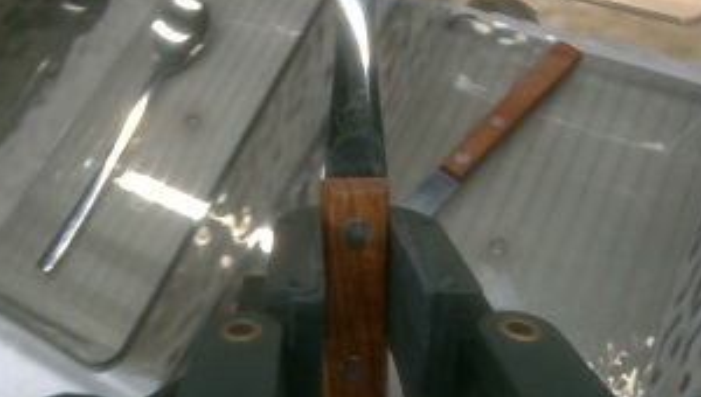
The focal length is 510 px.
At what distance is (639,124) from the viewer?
267 millimetres

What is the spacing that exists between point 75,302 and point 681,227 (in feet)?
0.966

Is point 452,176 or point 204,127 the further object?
point 204,127

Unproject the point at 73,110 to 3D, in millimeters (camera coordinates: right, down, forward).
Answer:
(-170, -54, 299)

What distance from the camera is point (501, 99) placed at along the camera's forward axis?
0.269m

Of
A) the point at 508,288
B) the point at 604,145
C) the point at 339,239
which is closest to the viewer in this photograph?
the point at 339,239

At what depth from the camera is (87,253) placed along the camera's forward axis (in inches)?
10.22

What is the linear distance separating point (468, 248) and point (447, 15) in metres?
0.136

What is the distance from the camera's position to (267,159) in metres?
0.217

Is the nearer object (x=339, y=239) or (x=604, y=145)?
(x=339, y=239)

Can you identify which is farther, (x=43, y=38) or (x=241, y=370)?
(x=43, y=38)

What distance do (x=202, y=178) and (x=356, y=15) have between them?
0.662ft

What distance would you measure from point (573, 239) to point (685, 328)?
0.056m

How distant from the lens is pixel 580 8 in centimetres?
27.3

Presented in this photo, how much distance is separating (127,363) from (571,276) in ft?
0.625

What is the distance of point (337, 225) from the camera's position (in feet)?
0.288

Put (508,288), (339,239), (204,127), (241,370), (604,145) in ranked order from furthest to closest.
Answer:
(204,127) > (604,145) > (508,288) > (339,239) > (241,370)

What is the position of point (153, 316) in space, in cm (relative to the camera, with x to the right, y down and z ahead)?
(-6.8, 4.1, 16.9)

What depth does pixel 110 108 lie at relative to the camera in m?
0.298

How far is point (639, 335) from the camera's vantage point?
0.225 meters

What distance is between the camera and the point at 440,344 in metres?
0.071

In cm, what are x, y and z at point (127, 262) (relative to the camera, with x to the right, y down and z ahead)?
(-11.7, 3.4, 25.6)

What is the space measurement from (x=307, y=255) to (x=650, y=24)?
254mm
